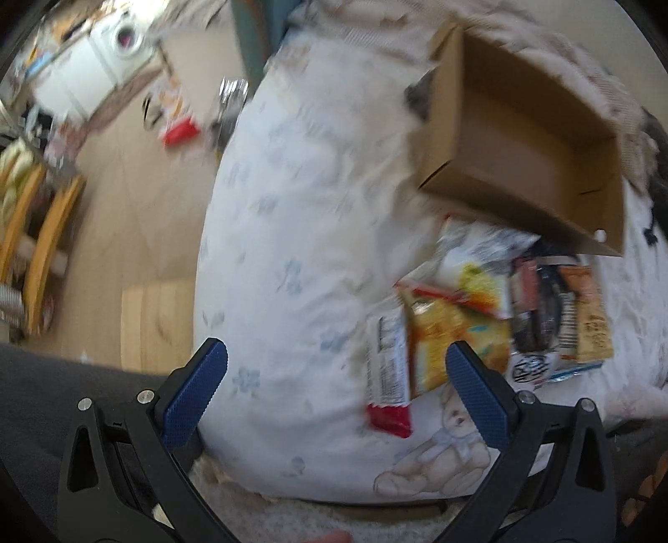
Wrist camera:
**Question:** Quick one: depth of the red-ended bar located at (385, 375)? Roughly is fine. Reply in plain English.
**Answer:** The red-ended bar located at (385, 375) sits 169 millimeters from the camera.

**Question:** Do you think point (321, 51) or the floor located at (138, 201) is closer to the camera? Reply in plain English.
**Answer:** Of the two, point (321, 51) and the floor located at (138, 201), the one nearest the camera is point (321, 51).

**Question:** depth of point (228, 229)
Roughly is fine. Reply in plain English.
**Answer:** The z-distance from the camera to point (228, 229) is 240 millimeters.

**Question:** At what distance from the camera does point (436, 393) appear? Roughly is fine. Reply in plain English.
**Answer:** The range from the camera to point (436, 393) is 188 millimeters.

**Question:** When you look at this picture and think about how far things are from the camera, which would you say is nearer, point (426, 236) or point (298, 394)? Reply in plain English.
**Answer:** Out of point (426, 236) and point (298, 394), closest to the camera is point (298, 394).

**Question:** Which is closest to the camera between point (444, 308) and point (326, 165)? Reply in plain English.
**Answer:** In this photo, of point (444, 308) and point (326, 165), the one closer to the camera is point (444, 308).

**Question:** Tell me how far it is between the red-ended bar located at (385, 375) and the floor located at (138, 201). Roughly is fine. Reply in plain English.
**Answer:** Measured in 3D, the distance from the red-ended bar located at (385, 375) to the floor located at (138, 201) is 1112 millimeters.

